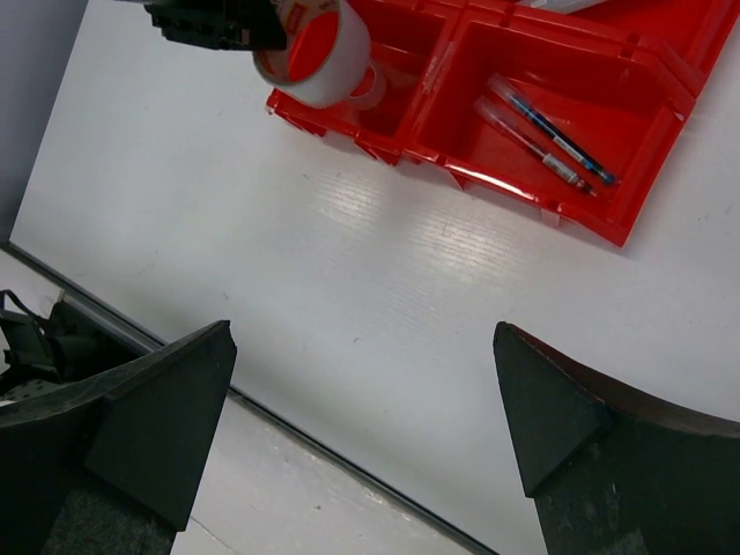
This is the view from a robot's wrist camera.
Ignoring left-right and up-down, how far ahead of the fingers along the tool axis is the blue pen at (500, 86)? Spell it out.
three hundred six millimetres

For the blue pen at (500, 86), what's the left/right correction for the gripper? Spell it out.
one hundred ten millimetres to the right

